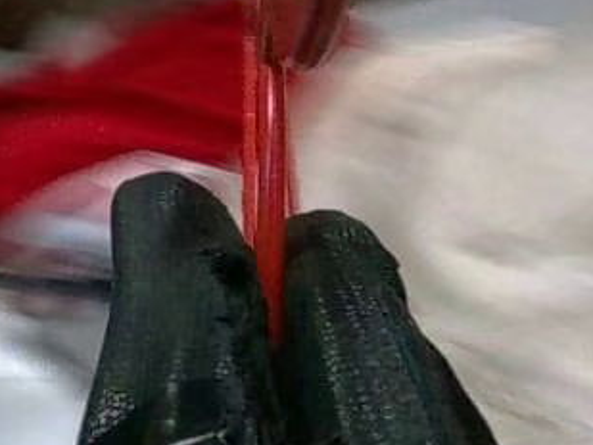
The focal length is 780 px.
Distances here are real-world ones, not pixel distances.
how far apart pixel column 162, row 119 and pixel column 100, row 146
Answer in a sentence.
The Euclidean distance from pixel column 162, row 119 to pixel column 100, row 146 measures 5.0 centimetres.
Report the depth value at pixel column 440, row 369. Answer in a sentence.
Pixel column 440, row 369 has a depth from the camera of 7.1 centimetres.
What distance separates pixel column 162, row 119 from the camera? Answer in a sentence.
In camera coordinates, pixel column 162, row 119 has a depth of 37.3 centimetres.
